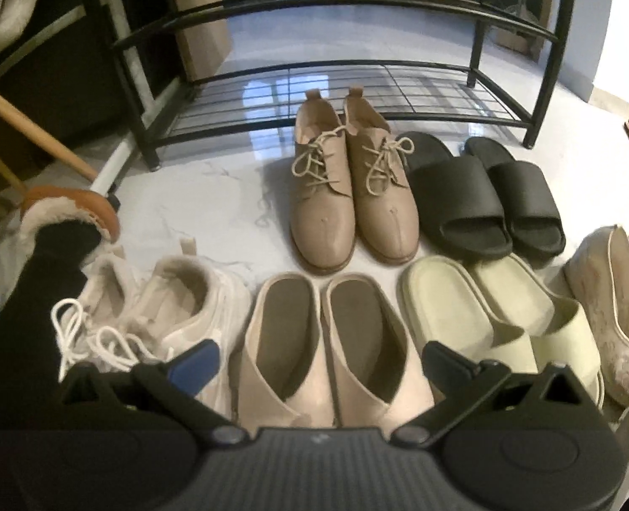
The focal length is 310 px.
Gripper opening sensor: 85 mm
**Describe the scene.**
Several pairs of shoes and slides stand on a shiny white floor in front of an empty-looking black metal rack. They include brown lace-ups, black slides, white sneakers, beige backless shoes and pale yellow-green slides. Dark gripper jaws are visible at the bottom of the view.

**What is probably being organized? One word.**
Shoes

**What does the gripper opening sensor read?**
The gripper opening sensor reads 85 mm.

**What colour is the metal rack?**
The metal rack is black.

**Quick one: depth of the black slides seen at (485, 197)? [millimetres] Answer in JSON.**
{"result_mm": 355}

